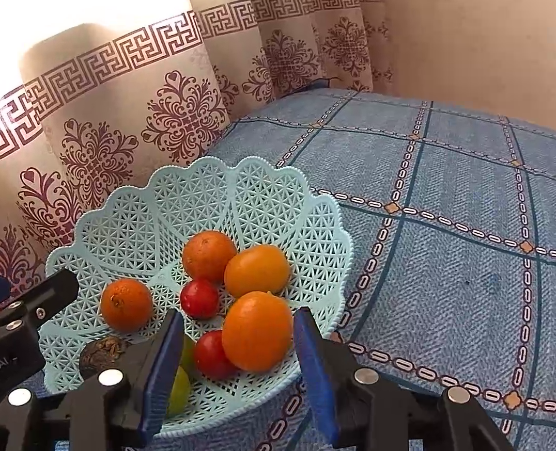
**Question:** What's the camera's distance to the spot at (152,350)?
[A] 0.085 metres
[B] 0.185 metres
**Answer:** [A] 0.085 metres

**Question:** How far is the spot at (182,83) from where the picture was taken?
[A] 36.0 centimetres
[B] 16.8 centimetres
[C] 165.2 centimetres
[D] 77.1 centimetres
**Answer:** [A] 36.0 centimetres

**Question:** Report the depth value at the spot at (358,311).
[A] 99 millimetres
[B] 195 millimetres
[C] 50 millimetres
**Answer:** [B] 195 millimetres

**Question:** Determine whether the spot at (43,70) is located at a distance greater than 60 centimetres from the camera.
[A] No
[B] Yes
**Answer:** [A] No

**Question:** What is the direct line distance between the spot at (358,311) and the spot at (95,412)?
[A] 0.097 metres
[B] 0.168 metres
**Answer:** [B] 0.168 metres

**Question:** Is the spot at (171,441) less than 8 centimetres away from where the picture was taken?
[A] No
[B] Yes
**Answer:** [A] No

